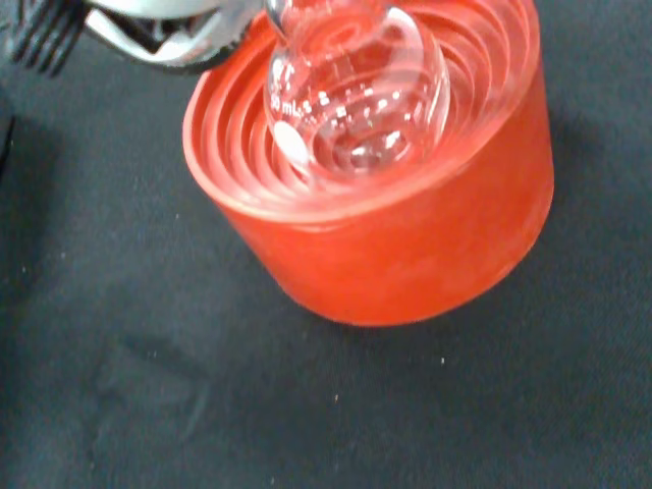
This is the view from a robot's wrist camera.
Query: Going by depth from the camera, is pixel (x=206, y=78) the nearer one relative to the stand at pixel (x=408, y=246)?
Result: No.
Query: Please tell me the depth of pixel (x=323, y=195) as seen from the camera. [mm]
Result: 165 mm or so.
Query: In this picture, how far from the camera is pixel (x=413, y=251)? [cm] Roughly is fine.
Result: Roughly 15 cm from the viewpoint.
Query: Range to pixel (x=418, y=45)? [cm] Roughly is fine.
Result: 15 cm or so.
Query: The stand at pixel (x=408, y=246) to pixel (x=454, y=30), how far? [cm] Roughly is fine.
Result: That's roughly 7 cm.
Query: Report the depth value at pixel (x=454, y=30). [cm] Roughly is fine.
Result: Approximately 17 cm.
